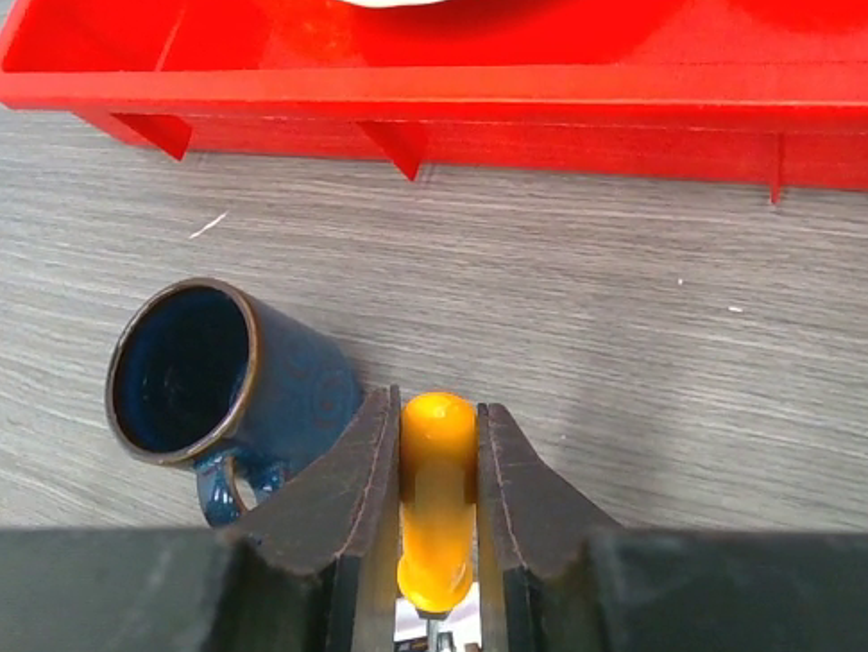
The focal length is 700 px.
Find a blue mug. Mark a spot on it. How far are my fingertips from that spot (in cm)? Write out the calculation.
Where the fingertips would meet: pixel (440, 415), depth ≈ 14.9 cm
Blue mug: pixel (213, 341), depth ≈ 26.7 cm
Ahead = object depth - fingertip depth = 26.7 - 14.9 = 11.8 cm
Right of the fingertips ≈ -8.9 cm
Down from the fingertips ≈ -1.4 cm
Distance = √(ahead² + right² + down²) = √(11.8² + (-8.9)² + (-1.4)²) = 14.8 cm
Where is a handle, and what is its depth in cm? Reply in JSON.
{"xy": [222, 470], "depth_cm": 22.0}
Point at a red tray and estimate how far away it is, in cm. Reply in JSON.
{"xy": [770, 43], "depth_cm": 26.6}
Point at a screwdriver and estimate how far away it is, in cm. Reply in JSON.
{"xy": [437, 430], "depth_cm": 12.5}
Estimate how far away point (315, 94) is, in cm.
24.3
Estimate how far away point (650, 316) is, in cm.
25.4
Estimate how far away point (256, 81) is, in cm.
25.8
